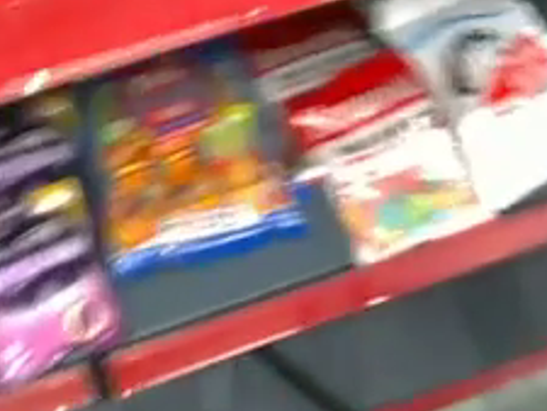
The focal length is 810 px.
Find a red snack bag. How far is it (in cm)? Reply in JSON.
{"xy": [380, 149], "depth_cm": 68.1}
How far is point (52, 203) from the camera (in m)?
0.687
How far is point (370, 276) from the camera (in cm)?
67.1
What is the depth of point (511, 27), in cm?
71.9
